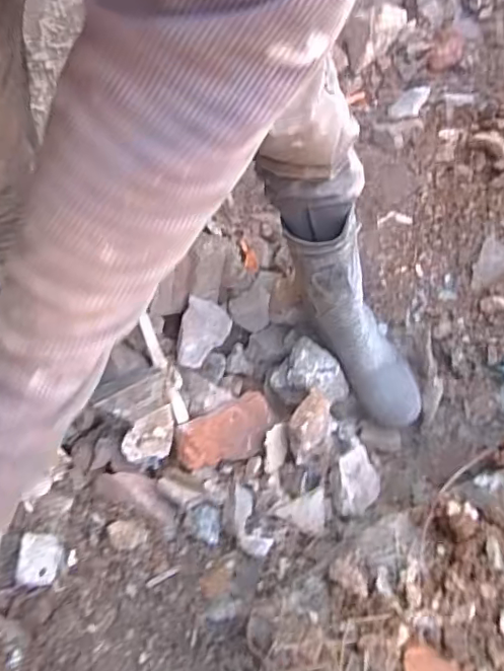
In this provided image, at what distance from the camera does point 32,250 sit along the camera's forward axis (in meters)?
0.297

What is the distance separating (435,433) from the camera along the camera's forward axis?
900 millimetres

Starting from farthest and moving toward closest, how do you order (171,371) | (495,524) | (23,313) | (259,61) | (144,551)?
(171,371) > (144,551) > (495,524) > (23,313) > (259,61)

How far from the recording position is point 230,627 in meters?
0.698

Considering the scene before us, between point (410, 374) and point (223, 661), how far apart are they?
49.8cm

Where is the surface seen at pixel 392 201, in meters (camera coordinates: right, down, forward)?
(0.254, -0.242, 1.029)

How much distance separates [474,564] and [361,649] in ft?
0.553

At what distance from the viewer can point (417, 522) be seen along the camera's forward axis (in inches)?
29.43

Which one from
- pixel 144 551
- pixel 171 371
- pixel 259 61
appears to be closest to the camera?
pixel 259 61

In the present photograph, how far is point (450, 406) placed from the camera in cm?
89.8

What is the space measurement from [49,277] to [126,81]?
0.103 meters

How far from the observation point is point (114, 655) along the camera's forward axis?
2.315 feet

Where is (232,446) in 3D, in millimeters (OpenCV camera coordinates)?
(-28, 164, 845)

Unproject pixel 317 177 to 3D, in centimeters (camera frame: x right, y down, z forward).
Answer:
(7.9, -18.9, 68.8)

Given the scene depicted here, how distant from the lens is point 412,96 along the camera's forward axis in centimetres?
111.0

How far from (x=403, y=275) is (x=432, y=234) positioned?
8.6 centimetres

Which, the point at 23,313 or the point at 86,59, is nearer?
the point at 86,59

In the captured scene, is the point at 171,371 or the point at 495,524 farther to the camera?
the point at 171,371

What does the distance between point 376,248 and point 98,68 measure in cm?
81.8

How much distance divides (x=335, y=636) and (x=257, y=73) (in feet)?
1.887

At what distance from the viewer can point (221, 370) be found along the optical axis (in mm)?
985

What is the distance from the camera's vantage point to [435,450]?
0.900 metres

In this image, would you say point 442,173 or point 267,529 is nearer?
point 267,529
